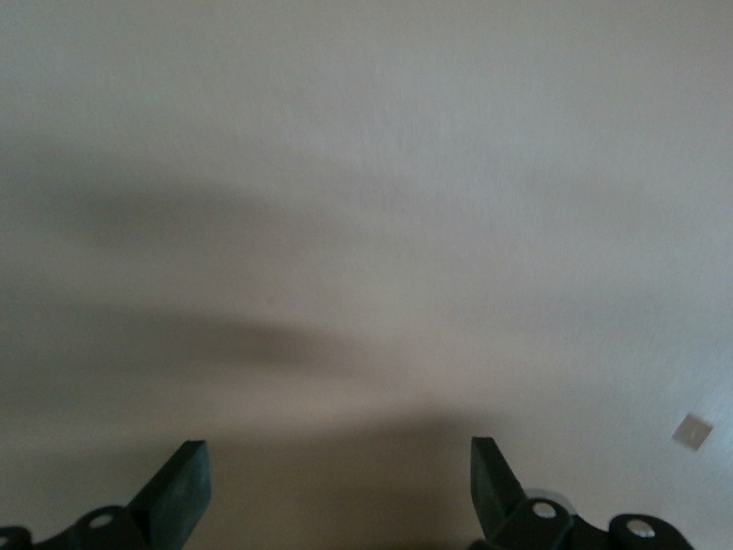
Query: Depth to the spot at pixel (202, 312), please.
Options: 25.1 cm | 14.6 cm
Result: 25.1 cm
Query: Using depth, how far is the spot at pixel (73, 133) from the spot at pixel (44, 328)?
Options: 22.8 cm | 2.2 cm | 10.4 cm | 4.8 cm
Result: 10.4 cm
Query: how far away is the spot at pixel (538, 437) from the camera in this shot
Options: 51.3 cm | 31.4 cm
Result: 31.4 cm
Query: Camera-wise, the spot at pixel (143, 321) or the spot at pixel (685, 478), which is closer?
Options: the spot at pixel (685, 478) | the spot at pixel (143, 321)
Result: the spot at pixel (143, 321)
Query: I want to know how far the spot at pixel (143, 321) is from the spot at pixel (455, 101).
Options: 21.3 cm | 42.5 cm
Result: 21.3 cm
